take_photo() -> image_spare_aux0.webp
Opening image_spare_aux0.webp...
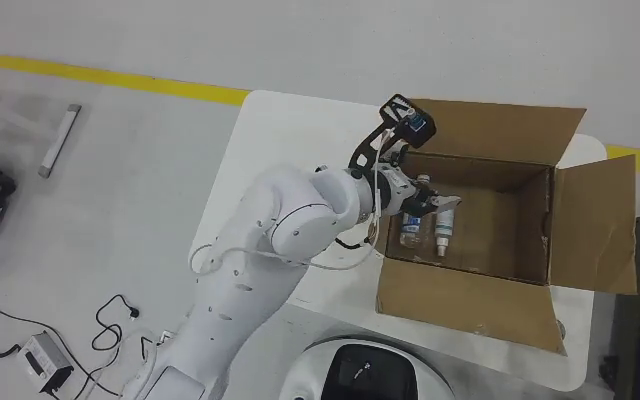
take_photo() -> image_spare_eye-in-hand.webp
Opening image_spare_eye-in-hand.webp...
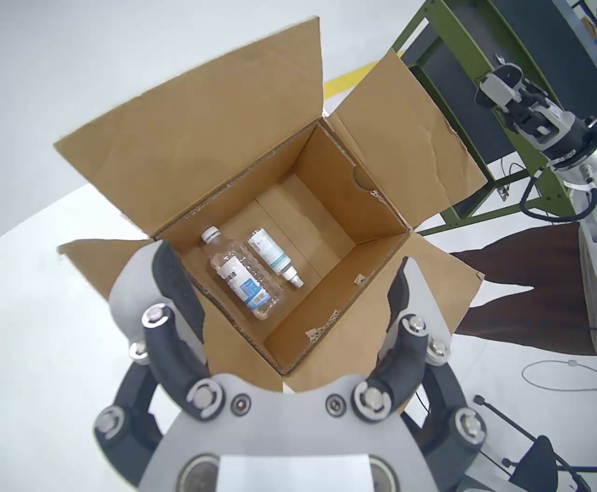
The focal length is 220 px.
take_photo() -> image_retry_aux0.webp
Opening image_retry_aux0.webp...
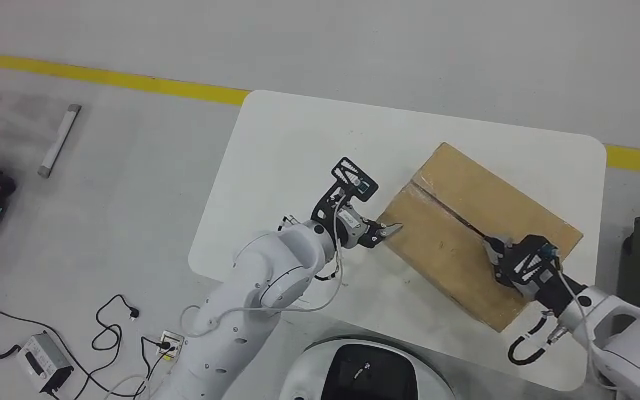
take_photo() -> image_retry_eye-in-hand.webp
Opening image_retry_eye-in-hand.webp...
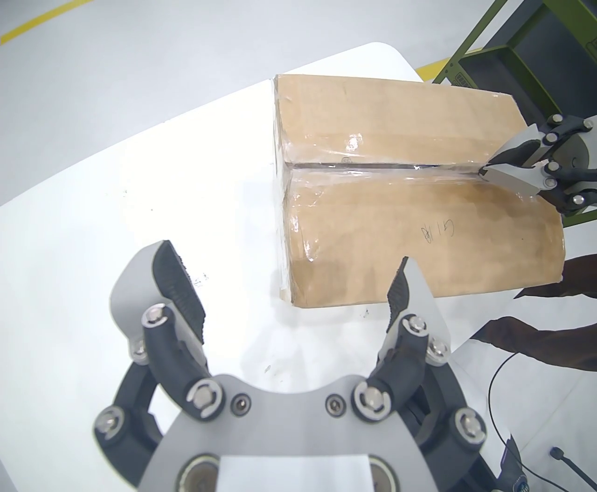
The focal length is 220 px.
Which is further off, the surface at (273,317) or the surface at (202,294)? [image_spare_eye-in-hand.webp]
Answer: The surface at (273,317) is the farther one.
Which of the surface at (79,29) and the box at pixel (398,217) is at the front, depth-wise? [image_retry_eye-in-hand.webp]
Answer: The closer one is the box at pixel (398,217).
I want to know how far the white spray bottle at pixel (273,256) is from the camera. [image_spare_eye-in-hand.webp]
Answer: The white spray bottle at pixel (273,256) sits about 0.419 m away.
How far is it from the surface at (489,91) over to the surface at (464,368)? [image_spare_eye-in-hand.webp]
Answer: 1.627 m or so.
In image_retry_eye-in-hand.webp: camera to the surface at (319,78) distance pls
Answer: About 0.230 m.
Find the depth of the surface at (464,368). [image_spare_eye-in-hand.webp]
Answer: Approximately 1.309 m.
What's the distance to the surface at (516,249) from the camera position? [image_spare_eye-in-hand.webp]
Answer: Maybe 0.682 m.
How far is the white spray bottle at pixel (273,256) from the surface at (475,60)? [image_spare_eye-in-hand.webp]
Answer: 0.740 m or so.
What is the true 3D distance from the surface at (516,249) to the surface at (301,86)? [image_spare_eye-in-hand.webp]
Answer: ~0.852 m
